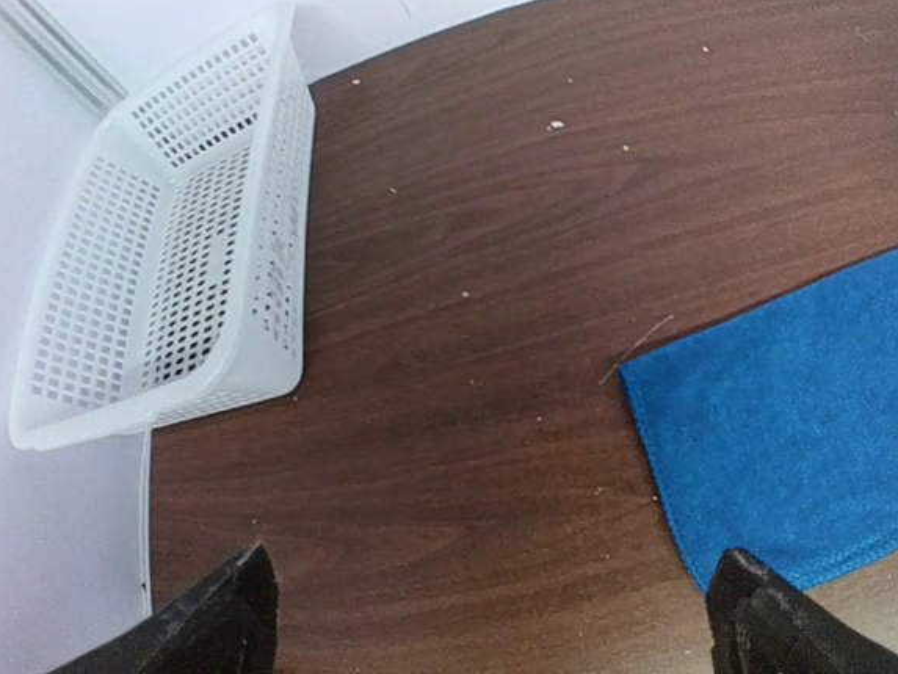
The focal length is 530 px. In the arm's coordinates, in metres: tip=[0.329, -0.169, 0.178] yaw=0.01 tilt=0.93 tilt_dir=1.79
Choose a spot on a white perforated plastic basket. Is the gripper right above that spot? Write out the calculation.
White perforated plastic basket: at (165, 320)
Going straight down, the gripper lands at: (584, 572)
Error right in the picture ≈ -0.336 m
Error up in the picture ≈ 0.179 m
Picture right, in the arm's axes = (cos(yaw), sin(yaw)) = (cos(0.01), sin(0.01)) = (1.000, 0.010)
Picture up, in the arm's axes = (-sin(yaw), cos(yaw)) = (-0.010, 1.000)
Move = error right · picture right + error up · picture up = -0.336 · (1.000, 0.010) + 0.179 · (-0.010, 1.000) = (-0.338, 0.176) m
Goal = tip + move = (0.329, -0.169) + (-0.338, 0.176) = (-0.009, 0.007) m
Distance to move = √((-0.338)² + 0.176²) = 0.381 m
Lined up (within 0.02 m)? 0.381 ≥ 0.02, so no
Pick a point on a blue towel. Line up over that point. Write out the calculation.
Blue towel: at (806, 427)
Going straight down, the gripper lands at: (584, 572)
Error right in the picture ≈ 0.119 m
Error up in the picture ≈ 0.059 m
Picture right, in the arm's axes = (cos(yaw), sin(yaw)) = (cos(0.01), sin(0.01)) = (1.000, 0.010)
Picture up, in the arm's axes = (-sin(yaw), cos(yaw)) = (-0.010, 1.000)
Move = error right · picture right + error up · picture up = 0.119 · (1.000, 0.010) + 0.059 · (-0.010, 1.000) = (0.118, 0.060) m
Goal = tip + move = (0.329, -0.169) + (0.118, 0.060) = (0.447, -0.109) m
Distance to move = √(0.118² + 0.060²) = 0.132 m
Lined up before the move (within 0.02 m)? 0.132 ≥ 0.02, so no
